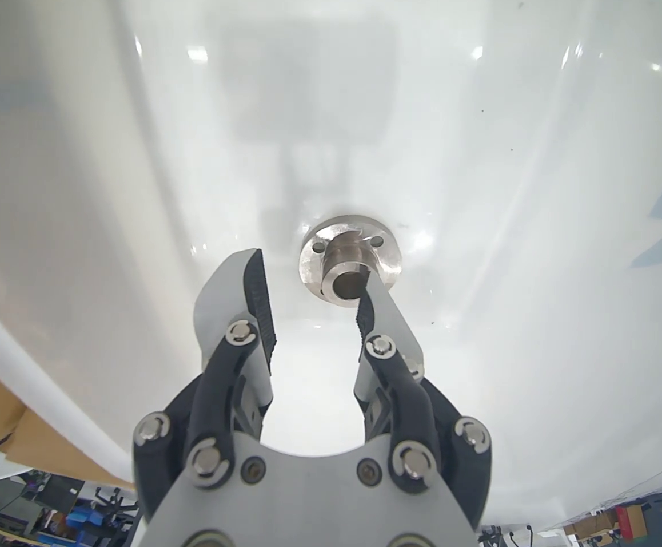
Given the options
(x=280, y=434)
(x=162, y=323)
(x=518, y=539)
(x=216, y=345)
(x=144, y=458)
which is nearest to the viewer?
(x=144, y=458)

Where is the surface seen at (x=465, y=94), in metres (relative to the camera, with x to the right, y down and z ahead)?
(0.054, -0.072, 0.112)

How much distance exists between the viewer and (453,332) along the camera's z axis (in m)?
0.19

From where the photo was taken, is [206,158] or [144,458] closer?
[144,458]

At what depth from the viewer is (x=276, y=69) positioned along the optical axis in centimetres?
10.5

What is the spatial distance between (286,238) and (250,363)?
0.08 m

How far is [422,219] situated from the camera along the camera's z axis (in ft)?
0.47

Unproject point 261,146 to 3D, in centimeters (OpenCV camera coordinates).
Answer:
(-3.1, -5.7, 12.1)

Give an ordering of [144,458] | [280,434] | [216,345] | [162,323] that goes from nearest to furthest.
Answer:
[144,458], [216,345], [162,323], [280,434]

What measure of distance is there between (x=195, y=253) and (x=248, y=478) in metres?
0.13

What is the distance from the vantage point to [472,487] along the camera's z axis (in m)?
0.06

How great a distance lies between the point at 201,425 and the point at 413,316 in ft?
0.49

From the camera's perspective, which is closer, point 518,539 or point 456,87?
point 456,87

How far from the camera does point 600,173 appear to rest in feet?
0.42

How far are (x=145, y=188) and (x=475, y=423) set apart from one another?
16.6 centimetres

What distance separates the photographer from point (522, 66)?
0.11 metres

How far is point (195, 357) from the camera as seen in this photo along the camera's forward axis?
0.682 feet

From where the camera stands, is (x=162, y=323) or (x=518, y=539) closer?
(x=162, y=323)

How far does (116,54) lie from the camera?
0.10m

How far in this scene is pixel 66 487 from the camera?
230.5 centimetres

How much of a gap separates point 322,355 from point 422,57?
0.603 feet

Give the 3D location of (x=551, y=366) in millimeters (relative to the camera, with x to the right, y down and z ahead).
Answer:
(184, 77, 229)

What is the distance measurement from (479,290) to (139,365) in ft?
0.73
